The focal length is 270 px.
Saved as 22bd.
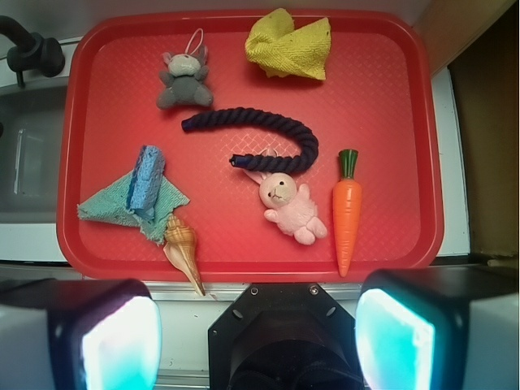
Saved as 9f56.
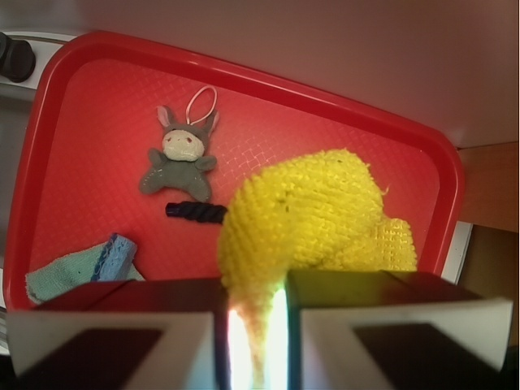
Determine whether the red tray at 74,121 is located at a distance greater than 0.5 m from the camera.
No
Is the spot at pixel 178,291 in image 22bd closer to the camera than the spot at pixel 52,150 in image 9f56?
No
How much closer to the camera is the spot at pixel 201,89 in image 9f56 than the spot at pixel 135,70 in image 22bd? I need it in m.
0.06 m
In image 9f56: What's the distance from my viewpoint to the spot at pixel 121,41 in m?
0.23 m
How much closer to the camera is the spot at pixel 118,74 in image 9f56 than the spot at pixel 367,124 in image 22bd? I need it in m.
0.06 m
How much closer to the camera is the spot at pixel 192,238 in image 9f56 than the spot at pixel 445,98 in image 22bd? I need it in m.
0.05 m
